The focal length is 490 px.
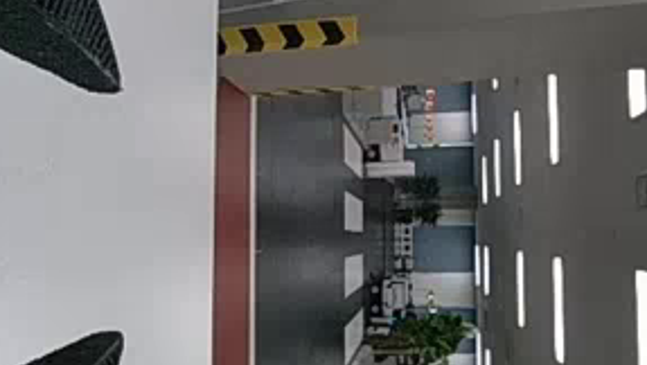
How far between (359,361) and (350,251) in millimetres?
1819

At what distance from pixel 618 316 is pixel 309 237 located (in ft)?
9.208

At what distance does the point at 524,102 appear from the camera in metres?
7.897

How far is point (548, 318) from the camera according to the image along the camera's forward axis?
6.573 meters

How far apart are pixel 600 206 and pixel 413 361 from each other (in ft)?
16.440

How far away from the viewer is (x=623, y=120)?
4.093m

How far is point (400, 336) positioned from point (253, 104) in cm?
658.5

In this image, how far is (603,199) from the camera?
4.565 meters

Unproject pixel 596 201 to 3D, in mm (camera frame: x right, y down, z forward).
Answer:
(2629, 189, 4751)

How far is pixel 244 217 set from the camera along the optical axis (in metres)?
3.031

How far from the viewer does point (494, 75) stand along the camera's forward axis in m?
2.758

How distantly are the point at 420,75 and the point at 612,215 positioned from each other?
272.8cm

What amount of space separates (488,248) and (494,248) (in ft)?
0.409

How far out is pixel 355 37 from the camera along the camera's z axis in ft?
7.344

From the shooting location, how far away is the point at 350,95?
23.277 feet

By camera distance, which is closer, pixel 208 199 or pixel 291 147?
pixel 208 199

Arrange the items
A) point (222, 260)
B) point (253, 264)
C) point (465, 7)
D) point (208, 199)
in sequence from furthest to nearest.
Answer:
point (253, 264)
point (222, 260)
point (465, 7)
point (208, 199)

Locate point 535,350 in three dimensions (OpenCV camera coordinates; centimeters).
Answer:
(315.4, 250.9, 720.0)

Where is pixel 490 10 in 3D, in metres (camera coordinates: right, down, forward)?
(0.694, -0.718, 2.091)

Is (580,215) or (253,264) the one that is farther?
(580,215)

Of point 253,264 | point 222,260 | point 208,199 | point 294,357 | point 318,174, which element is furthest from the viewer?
point 318,174

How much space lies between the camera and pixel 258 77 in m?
2.758
